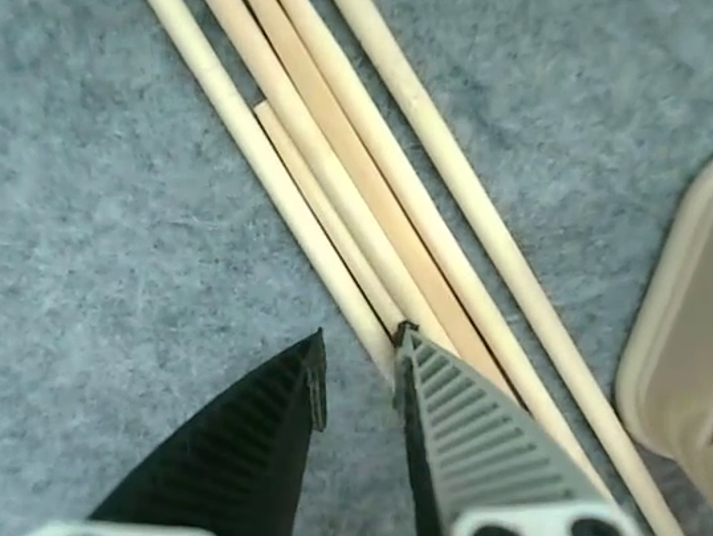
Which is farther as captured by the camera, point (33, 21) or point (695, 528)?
point (695, 528)

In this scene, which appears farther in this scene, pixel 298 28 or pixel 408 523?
pixel 408 523

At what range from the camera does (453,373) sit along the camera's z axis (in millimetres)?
105

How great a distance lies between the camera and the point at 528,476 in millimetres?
79

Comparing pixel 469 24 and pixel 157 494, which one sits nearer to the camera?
pixel 157 494

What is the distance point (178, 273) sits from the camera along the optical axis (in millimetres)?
124

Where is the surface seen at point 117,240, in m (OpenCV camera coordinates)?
(-0.048, -0.006, 0.121)

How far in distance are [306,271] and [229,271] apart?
0.052 feet

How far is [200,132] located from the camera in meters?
0.116

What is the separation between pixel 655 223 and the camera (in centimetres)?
12.2

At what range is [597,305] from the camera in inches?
4.99

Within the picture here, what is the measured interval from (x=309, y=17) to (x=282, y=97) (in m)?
0.015

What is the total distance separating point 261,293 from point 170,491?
0.048 meters

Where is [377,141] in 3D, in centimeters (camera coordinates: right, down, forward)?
(0.4, -2.4, 11.5)

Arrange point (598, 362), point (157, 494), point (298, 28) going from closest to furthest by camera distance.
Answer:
point (157, 494)
point (298, 28)
point (598, 362)

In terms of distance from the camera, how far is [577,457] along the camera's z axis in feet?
0.444

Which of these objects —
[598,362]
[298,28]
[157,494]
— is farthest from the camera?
[598,362]

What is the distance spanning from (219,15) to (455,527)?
93mm

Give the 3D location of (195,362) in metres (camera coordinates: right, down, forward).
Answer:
(-0.035, 0.020, 0.129)

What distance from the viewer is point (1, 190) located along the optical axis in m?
0.118

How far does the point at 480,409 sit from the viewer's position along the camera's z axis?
0.094m

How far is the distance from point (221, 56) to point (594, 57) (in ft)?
0.231

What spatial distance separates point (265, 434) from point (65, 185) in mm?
64
